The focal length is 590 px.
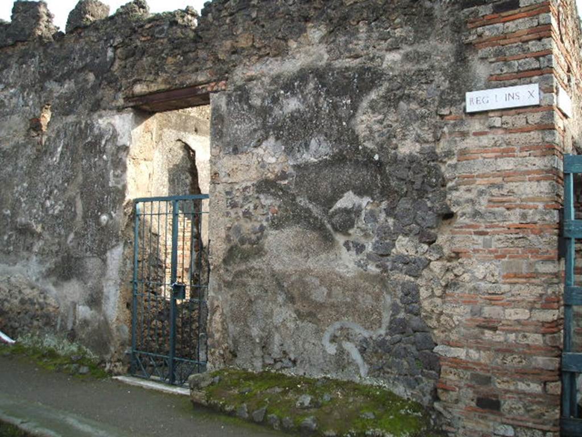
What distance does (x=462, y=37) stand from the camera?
4238 millimetres

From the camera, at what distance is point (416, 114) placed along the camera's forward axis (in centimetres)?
439

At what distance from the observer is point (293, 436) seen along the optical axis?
4133 mm

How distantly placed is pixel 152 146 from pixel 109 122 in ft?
1.63

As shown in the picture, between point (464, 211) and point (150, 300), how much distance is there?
3.46 m

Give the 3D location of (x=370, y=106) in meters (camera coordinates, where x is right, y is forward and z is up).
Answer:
(0.62, 4.61, 0.87)

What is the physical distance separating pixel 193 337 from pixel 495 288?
13.4ft

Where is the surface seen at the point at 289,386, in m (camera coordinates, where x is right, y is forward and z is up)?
(-0.02, 4.65, -1.32)

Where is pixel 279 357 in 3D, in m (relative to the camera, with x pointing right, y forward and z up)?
(-0.09, 4.94, -1.16)

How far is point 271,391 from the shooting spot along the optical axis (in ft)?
15.1

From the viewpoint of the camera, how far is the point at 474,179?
4.12 metres

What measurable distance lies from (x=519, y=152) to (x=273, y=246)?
6.90ft

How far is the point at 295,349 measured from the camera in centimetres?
486

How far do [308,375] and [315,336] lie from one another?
1.04 ft

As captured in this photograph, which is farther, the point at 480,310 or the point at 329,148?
the point at 329,148

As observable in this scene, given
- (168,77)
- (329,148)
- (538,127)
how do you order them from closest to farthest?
(538,127) < (329,148) < (168,77)

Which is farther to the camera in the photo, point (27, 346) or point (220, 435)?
point (27, 346)

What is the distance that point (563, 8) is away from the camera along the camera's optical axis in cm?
440

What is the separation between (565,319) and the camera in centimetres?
402

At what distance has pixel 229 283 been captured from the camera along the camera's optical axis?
17.2 feet

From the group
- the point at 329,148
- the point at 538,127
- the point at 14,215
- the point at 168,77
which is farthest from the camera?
the point at 14,215

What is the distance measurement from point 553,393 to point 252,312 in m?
2.43

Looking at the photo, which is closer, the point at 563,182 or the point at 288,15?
the point at 563,182
